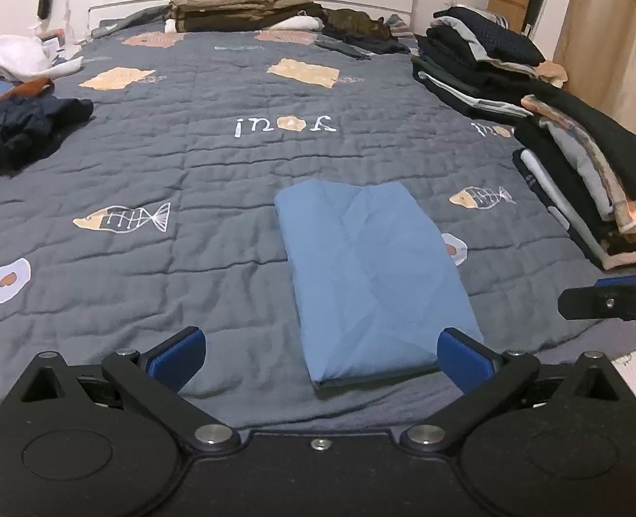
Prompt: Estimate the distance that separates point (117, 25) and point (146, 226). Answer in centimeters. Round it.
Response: It's about 148 centimeters.

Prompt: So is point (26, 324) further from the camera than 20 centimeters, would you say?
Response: Yes.

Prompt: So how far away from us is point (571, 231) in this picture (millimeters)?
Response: Depth: 530 millimeters.

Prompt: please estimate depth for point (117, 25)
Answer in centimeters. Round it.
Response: I'd say 122 centimeters.

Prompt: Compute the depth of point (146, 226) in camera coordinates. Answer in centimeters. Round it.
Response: Its depth is about 42 centimeters.

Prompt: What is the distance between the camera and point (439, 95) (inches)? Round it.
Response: 37 inches.

